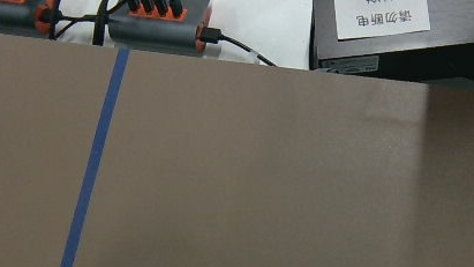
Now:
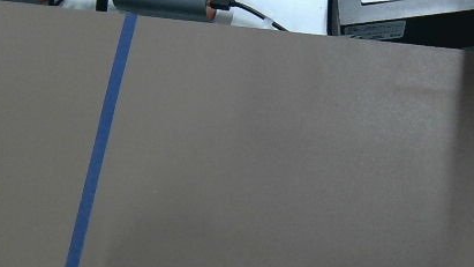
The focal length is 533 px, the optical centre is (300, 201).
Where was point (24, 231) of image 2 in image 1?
[19, 248]
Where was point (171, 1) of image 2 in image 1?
[163, 35]
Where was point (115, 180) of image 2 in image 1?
[105, 201]
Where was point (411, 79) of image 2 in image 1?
[379, 110]
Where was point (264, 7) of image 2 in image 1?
[251, 41]
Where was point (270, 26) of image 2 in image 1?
[255, 58]
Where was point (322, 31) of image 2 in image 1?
[303, 64]
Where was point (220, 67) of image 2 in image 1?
[205, 98]
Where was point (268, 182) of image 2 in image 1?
[246, 204]
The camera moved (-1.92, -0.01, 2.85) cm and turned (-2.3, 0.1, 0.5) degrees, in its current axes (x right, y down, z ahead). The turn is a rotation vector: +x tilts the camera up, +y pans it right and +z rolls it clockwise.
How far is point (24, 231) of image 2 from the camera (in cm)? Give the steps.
Match in image 1: (19, 248)
Lens distortion: small
Without the rotation = (19, 248) rotated by (2.3, -0.1, -0.5) degrees = (19, 229)
Parallax in x = 19 - 24 = -5 px, too small to triangulate
Estimated depth ≈ 39.0 cm
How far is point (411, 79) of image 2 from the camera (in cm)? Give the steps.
Match in image 1: (379, 110)
Lens distortion: small
Without the rotation = (379, 110) rotated by (2.3, -0.1, -0.5) degrees = (378, 87)
Parallax in x = 378 - 411 = -33 px
Pixels from centre = 378 - 300 = 78 px
Depth = (focal length · move right - pixels from centre · move ahead) / parallax = (533 · (-1.92) - 78 · 2.85) / (-33) = (-1023.36 - 222.3) / (-33) = -1245.66 / (-33) = 37.7 cm
